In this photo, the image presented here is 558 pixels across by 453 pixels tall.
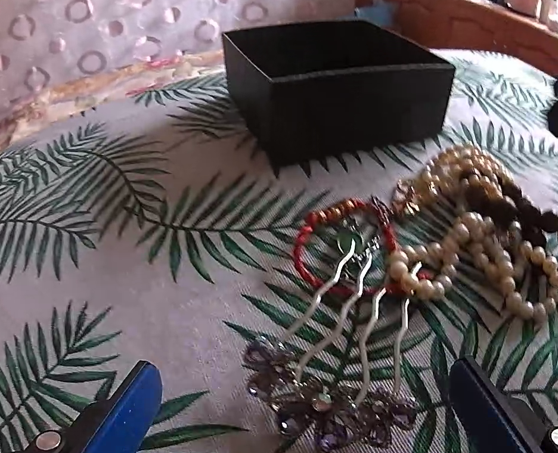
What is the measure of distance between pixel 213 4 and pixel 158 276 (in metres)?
2.054

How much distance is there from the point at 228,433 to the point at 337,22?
31.2cm

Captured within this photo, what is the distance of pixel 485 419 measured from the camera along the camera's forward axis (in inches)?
2.86

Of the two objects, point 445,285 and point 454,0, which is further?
point 454,0

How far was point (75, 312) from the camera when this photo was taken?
15.2cm

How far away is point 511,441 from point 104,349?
5.91 inches

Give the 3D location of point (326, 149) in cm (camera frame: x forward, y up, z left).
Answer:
(22.2, 4.8, -2.9)

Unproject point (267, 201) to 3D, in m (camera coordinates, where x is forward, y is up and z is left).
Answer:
(0.198, 0.013, 0.006)

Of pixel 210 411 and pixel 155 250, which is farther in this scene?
pixel 155 250

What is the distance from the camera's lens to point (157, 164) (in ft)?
0.767

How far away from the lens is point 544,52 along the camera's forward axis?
1.009 meters

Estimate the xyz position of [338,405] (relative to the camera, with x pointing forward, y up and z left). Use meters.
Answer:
(0.106, -0.057, -0.019)

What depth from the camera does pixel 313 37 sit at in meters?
0.287

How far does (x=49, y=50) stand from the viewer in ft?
5.015

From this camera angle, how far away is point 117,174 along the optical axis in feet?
0.750

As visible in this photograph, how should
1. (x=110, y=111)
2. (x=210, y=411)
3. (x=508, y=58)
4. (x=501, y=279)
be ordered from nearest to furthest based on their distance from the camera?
(x=210, y=411), (x=501, y=279), (x=110, y=111), (x=508, y=58)

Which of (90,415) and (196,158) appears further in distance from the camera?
(196,158)

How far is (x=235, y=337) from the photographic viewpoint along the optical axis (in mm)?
141

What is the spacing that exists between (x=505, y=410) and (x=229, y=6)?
2.180 metres

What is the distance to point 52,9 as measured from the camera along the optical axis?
1.391 meters

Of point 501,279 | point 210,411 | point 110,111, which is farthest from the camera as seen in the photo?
point 110,111

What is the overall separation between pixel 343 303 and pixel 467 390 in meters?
0.070

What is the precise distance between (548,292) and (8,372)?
0.260 m
